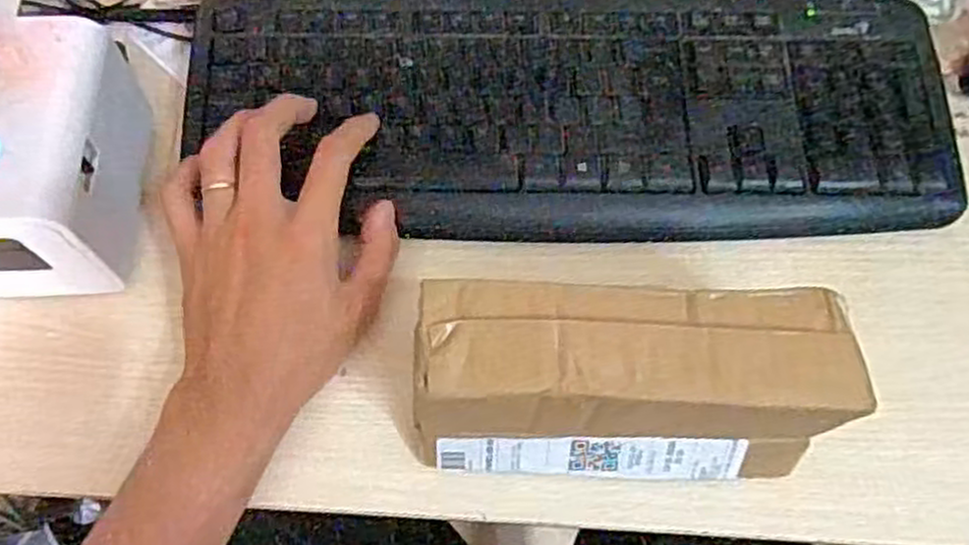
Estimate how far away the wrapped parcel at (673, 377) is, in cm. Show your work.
Endpoints: (412, 375), (873, 386)
Real span: about 21.7 cm
Span in the image = sqrt((873 - 412)^2 + (386 - 375)^2) = 461 px
Focal length: about 780 px
Depth = focal length * real span / span in the image = 780 * 21.7 / 461 = 36.7 cm
